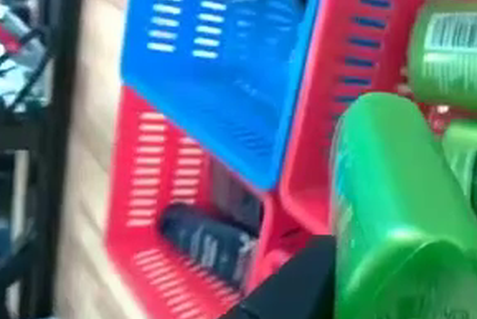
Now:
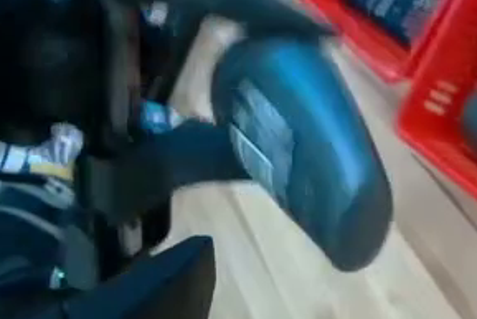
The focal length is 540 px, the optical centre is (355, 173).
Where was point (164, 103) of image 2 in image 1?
[47, 313]
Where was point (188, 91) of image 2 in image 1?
[70, 301]
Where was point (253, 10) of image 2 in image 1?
moved
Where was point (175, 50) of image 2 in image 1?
[39, 258]
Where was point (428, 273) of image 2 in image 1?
out of view
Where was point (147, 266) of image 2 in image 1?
on the gripper
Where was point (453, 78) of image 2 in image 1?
out of view
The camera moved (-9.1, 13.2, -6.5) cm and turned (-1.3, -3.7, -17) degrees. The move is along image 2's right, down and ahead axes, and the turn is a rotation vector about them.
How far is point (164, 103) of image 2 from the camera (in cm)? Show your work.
In image 1: (47, 313)
Lens distortion: small
With the camera's turn undone = (47, 313) rotated by (1.3, 3.7, 17) degrees = (68, 208)
Disparity in y = 208 - 103 = 105 px
Pixels from centre = 208 - 173 = 35 px
Depth = (focal length · move down - pixels from centre · move ahead) / disparity = (540 · 13.2 - 35 · (-6.5)) / 105 = (7128 - (-227.5)) / 105 = 7355.5 / 105 = 70.1 cm
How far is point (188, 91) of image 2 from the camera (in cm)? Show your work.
In image 1: (70, 301)
Lens distortion: small
With the camera's turn undone = (70, 301) rotated by (1.3, 3.7, 17) degrees = (92, 204)
Disparity in y = 204 - 91 = 113 px
Pixels from centre = 204 - 173 = 31 px
Depth = (focal length · move down - pixels from centre · move ahead) / disparity = (540 · 13.2 - 31 · (-6.5)) / 113 = (7128 - (-201.5)) / 113 = 7329.5 / 113 = 64.9 cm
